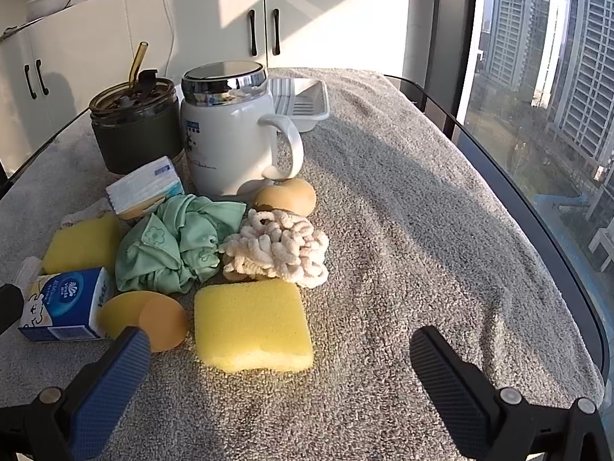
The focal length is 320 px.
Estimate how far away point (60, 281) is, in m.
0.20
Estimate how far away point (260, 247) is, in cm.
20.5
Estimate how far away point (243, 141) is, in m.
0.26
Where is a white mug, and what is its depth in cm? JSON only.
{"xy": [230, 141], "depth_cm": 25.4}
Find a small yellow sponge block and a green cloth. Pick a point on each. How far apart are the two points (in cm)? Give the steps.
Small yellow sponge block: at (247, 326), depth ≈ 17.4 cm
Green cloth: at (170, 249), depth ≈ 20.1 cm
Difference across the image ≈ 6.9 cm
Depth difference = 20.1 - 17.4 = 2.7 cm
Distance = √(difference across the image² + depth difference²) = √(6.9² + 2.7²) = 7.4 cm
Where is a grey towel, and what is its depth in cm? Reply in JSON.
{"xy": [348, 435], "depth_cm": 14.8}
